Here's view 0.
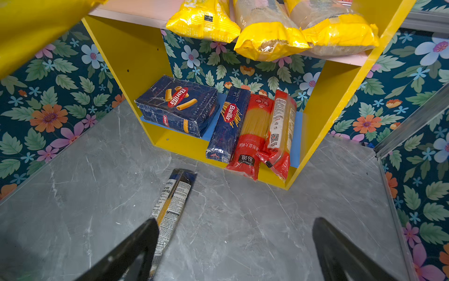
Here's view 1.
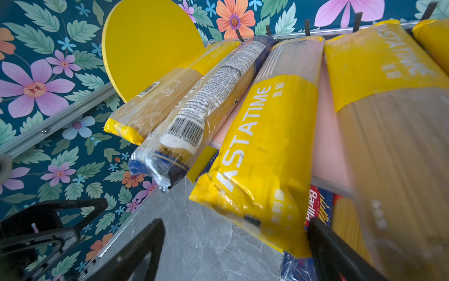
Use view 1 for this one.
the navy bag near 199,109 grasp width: 5.2 cm
